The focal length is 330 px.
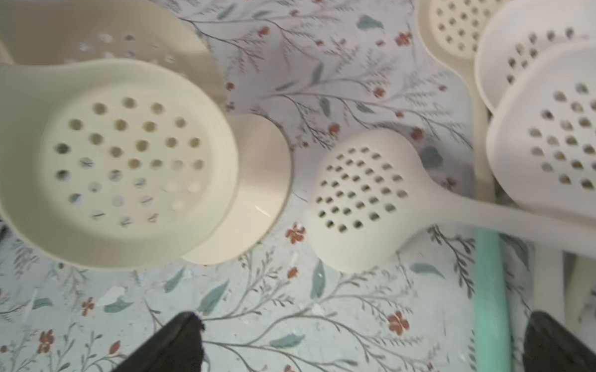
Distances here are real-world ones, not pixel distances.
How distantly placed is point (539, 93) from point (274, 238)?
0.231 metres

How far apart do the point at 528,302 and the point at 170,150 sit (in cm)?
24.2

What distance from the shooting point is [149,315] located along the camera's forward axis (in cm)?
33.8

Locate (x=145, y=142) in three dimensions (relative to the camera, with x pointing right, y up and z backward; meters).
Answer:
(-0.081, 0.024, -0.202)

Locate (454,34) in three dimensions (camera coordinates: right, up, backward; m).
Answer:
(0.142, 0.129, -0.272)

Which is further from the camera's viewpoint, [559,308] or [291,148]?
[291,148]

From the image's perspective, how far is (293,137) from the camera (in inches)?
13.06

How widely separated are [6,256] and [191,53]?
356mm

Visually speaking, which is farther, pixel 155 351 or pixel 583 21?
pixel 583 21

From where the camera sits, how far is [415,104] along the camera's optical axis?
0.284 metres

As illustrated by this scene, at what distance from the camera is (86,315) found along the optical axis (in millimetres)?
369

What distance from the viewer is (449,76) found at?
0.907 ft

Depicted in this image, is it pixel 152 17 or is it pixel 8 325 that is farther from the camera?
pixel 8 325

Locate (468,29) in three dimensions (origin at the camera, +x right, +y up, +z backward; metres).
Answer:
(0.153, 0.132, -0.265)

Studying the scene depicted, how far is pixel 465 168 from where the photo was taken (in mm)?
247

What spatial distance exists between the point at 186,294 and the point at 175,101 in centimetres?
19.0

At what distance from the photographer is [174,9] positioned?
491 mm

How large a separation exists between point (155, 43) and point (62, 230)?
11.2cm

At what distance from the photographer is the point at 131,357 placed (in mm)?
88

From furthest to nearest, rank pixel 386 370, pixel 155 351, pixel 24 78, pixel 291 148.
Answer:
pixel 291 148 > pixel 386 370 > pixel 24 78 > pixel 155 351

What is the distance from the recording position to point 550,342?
0.078 meters

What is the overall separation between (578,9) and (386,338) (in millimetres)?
269

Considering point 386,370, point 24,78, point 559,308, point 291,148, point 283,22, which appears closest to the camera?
point 24,78
